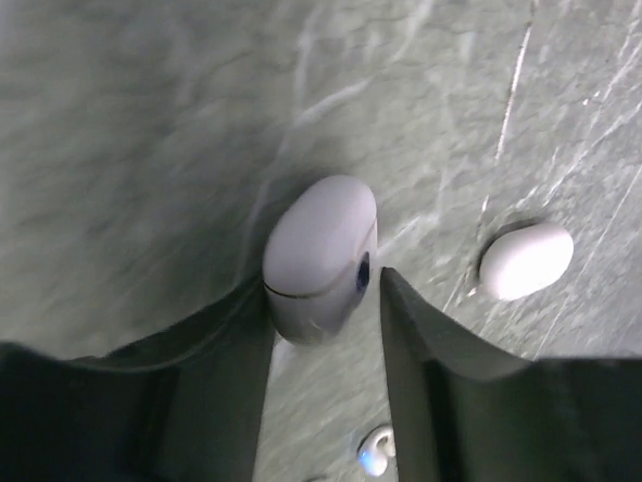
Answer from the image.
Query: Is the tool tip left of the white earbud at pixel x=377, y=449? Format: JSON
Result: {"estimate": true}
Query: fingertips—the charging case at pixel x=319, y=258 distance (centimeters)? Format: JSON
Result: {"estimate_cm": 3.1}
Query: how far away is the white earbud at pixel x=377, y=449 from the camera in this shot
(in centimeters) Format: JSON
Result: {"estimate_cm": 23.5}
